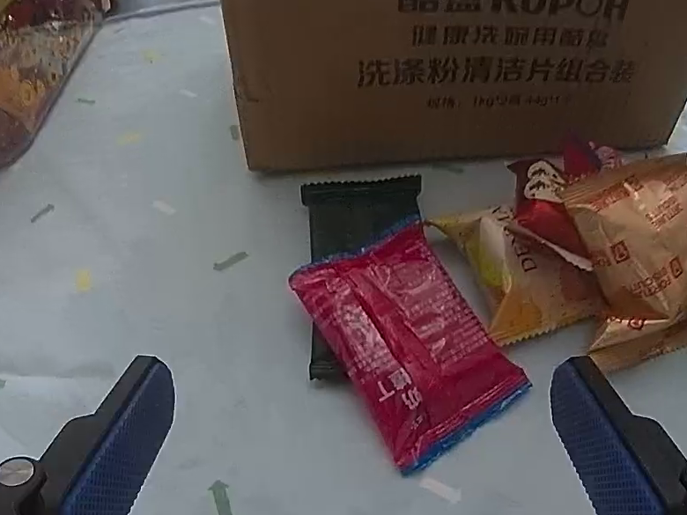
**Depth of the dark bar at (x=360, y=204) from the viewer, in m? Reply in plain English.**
The range from the camera to the dark bar at (x=360, y=204) is 0.229 metres.

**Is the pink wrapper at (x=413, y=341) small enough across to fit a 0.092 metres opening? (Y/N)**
Y.

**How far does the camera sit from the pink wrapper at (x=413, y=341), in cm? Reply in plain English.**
The range from the camera to the pink wrapper at (x=413, y=341) is 17.4 centimetres.

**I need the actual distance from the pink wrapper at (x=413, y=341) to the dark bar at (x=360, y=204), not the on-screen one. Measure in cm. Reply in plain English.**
As the crow flies, the pink wrapper at (x=413, y=341) to the dark bar at (x=360, y=204) is 7.3 centimetres.

